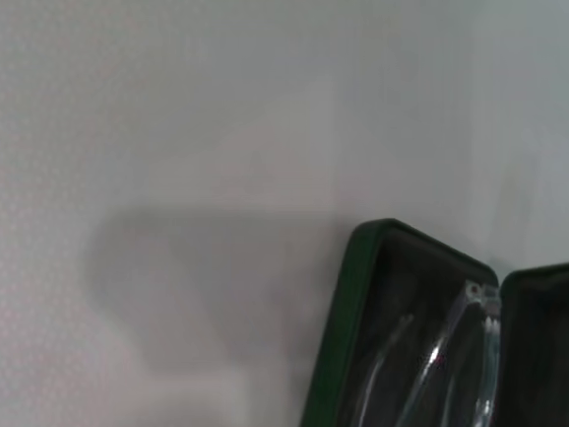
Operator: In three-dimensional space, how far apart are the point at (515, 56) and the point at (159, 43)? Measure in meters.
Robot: 0.188 m.
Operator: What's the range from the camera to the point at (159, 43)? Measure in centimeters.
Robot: 19.6 cm.
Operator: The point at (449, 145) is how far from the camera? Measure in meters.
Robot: 0.265 m.
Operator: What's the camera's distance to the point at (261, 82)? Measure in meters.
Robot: 0.217 m.
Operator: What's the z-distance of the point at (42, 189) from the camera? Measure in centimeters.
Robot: 16.9 cm.
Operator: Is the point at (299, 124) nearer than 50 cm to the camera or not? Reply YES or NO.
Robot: YES.
